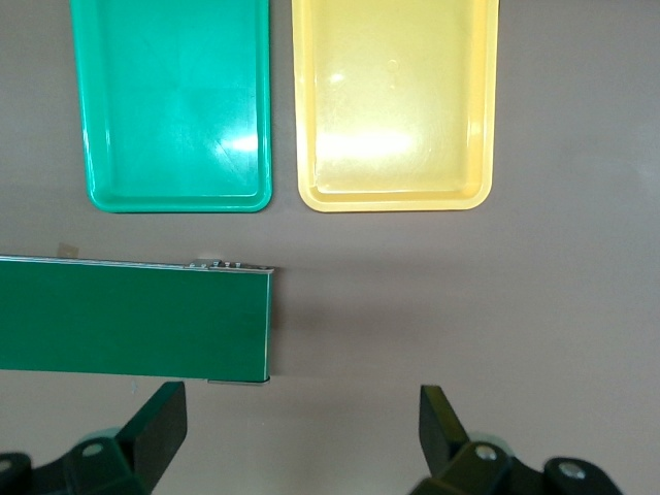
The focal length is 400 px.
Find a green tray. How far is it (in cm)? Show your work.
Location: (175, 83)
Edges: (81, 107), (269, 103)
Apparent size = sqrt((269 - 81)^2 + (107 - 103)^2) = 188 px
Physical size: about 25.1 cm
Distance = focal length * physical size / apparent size = 400 * 25.1 / 188 = 53.4 cm
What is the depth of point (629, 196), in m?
0.572
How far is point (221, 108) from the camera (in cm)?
55.0
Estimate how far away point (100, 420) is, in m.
0.614
